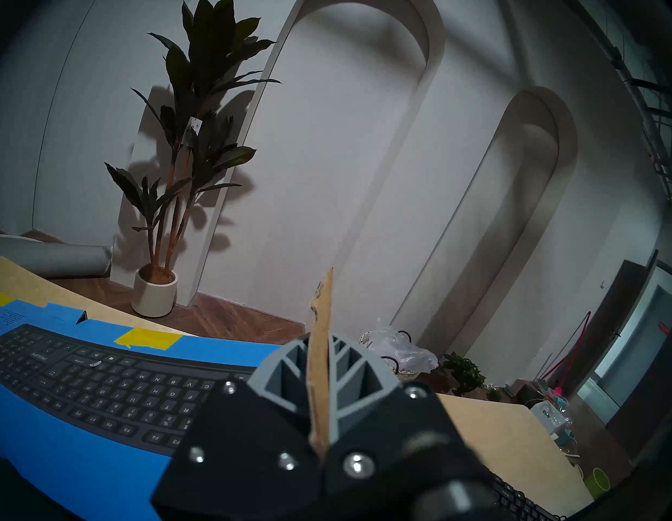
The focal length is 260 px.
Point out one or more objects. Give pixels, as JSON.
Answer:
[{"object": "blue keyboard box", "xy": [100, 474]}]

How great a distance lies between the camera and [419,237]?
1616mm

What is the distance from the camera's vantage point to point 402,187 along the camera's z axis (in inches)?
58.47

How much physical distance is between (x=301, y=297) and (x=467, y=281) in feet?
4.292

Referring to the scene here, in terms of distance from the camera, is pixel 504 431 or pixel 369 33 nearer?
pixel 504 431

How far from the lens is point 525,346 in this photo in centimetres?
218.9

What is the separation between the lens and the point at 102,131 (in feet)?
4.062

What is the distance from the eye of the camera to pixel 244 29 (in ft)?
2.780

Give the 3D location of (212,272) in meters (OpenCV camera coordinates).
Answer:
(-0.824, 0.078, 1.694)

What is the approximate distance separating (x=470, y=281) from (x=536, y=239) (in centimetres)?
58.5

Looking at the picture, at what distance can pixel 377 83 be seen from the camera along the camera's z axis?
4.694ft

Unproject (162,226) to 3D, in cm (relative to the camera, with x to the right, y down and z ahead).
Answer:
(-86.9, -17.2, 122.7)

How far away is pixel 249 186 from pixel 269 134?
32.0 cm

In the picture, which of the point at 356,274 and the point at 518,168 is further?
the point at 518,168

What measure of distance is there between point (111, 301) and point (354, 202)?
152.8 centimetres

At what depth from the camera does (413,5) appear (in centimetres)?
127.1

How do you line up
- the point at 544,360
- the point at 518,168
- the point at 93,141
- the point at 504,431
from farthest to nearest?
1. the point at 544,360
2. the point at 518,168
3. the point at 93,141
4. the point at 504,431

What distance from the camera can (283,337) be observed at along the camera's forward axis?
1.702 metres
